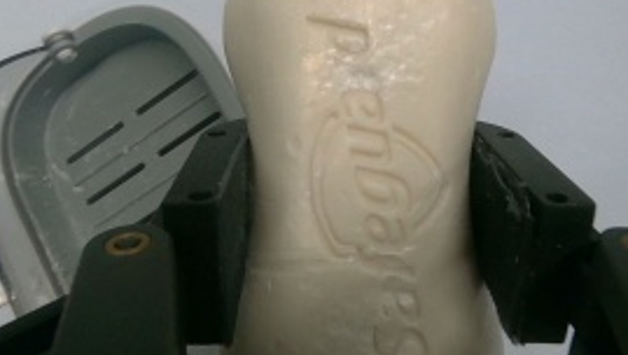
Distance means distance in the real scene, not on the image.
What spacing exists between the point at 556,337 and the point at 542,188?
0.024 meters

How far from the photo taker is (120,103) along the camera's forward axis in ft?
0.565

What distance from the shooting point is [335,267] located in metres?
0.090

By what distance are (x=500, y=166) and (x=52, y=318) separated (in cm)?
7.4

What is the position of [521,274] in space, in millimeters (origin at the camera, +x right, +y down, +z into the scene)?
(32, 15, 78)

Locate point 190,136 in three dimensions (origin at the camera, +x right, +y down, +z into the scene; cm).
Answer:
(-4.0, -1.3, 16.6)

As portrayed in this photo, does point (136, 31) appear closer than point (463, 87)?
No

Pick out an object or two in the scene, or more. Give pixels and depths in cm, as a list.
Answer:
- cream soap bar (360, 197): 9.0 cm
- grey soap dish (80, 155): 17.5 cm

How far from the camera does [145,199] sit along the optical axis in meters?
0.169

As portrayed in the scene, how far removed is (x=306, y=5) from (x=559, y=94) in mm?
156

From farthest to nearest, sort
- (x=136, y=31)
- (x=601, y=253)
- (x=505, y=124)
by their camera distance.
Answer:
1. (x=505, y=124)
2. (x=136, y=31)
3. (x=601, y=253)

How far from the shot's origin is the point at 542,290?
7.8 centimetres

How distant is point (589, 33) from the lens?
0.692ft

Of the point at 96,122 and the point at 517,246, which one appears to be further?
the point at 96,122

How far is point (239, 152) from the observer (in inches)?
3.66

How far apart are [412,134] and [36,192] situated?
0.444 feet

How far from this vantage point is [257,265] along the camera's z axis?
0.094 metres

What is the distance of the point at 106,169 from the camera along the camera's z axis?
0.567 ft
